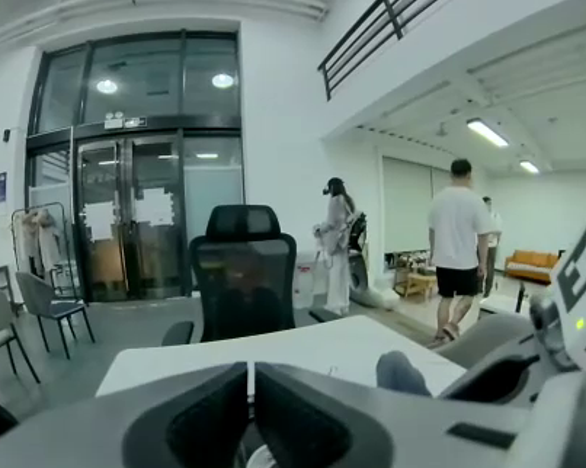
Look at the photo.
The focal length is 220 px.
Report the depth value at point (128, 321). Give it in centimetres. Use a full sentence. Point (128, 321) appears at a camera distance of 195.7 centimetres.
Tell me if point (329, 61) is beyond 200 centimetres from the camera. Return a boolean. True
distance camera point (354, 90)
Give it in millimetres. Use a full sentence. Seen from the camera, point (354, 90) lies at a depth of 2492 millimetres.
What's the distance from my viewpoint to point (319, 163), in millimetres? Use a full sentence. Point (319, 163) appears at a camera distance of 3291 millimetres.
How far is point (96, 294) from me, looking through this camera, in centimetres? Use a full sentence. The range from the camera to point (96, 294) is 235.8 centimetres.
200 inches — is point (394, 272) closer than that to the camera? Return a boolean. True
